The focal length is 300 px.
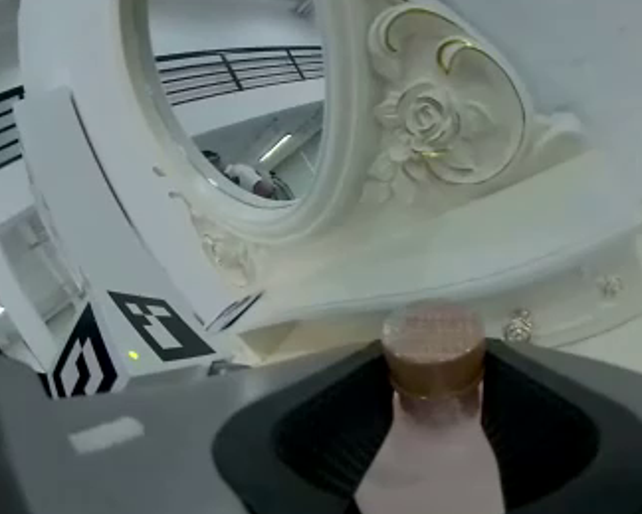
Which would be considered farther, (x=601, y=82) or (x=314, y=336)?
(x=314, y=336)

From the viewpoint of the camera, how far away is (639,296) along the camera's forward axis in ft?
0.40

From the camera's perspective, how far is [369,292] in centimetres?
26.1

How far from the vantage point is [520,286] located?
5.94 inches

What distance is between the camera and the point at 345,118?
0.932 feet

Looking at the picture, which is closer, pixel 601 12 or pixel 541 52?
pixel 601 12

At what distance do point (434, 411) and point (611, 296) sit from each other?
13.9 cm

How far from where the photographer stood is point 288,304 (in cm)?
39.1

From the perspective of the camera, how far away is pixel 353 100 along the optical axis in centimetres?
26.8

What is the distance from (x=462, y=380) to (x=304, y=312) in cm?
25.0

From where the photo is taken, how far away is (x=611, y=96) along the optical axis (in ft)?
0.44

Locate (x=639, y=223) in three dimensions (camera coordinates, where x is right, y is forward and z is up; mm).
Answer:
(158, 95, 9)

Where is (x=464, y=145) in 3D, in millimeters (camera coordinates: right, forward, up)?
(123, 230, 97)

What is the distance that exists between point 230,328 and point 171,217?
1.364ft

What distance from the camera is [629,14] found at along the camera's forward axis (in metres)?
0.09

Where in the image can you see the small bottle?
(430, 501)

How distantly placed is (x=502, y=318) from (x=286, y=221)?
0.33 metres

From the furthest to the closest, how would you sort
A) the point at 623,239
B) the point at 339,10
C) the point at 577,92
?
the point at 339,10
the point at 577,92
the point at 623,239
